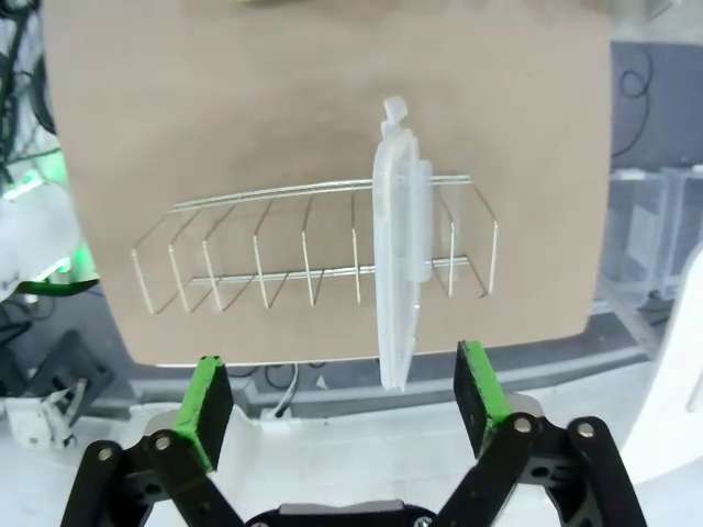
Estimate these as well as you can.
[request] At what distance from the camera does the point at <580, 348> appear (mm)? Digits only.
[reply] 1560
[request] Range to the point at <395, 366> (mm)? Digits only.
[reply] 267
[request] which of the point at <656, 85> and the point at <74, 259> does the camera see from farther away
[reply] point at <656, 85>
